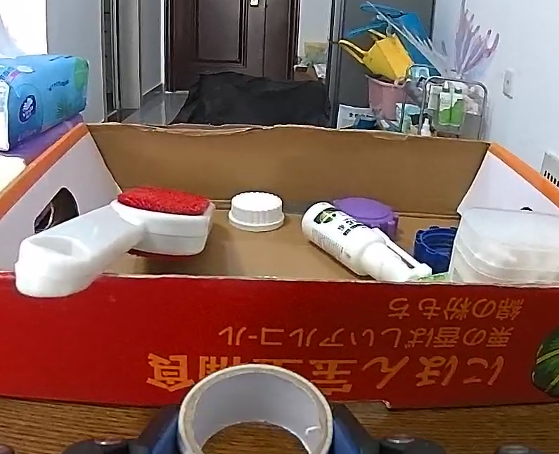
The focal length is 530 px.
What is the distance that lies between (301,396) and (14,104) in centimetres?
30.2

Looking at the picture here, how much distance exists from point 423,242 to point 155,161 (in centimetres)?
20.4

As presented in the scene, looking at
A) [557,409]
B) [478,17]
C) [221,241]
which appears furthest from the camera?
[478,17]

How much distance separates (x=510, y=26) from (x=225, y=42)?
3.153 m

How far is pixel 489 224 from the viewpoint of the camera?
211 millimetres

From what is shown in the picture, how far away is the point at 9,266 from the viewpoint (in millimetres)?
225

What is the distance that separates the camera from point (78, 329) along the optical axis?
188 millimetres

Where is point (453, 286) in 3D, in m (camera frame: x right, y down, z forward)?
(0.064, 0.021, 0.187)

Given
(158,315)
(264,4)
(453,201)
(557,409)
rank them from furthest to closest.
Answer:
(264,4)
(453,201)
(557,409)
(158,315)

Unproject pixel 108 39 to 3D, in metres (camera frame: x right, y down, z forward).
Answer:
(-1.136, -1.298, 3.300)

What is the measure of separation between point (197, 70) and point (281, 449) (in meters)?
4.590

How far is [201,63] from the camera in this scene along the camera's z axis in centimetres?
445.4

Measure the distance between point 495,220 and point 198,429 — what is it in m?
0.151

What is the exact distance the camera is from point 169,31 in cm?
433.8

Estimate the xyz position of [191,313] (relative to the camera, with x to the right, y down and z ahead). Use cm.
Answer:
(-3.2, 3.1, 18.6)

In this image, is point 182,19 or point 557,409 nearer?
point 557,409

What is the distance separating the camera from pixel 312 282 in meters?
0.183

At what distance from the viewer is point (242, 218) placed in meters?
0.375

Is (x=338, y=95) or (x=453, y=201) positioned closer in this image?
(x=453, y=201)

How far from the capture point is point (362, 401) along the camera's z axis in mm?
215

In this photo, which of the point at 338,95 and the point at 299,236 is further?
the point at 338,95

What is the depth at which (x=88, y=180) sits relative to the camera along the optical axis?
347 mm

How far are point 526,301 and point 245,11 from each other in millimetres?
4492
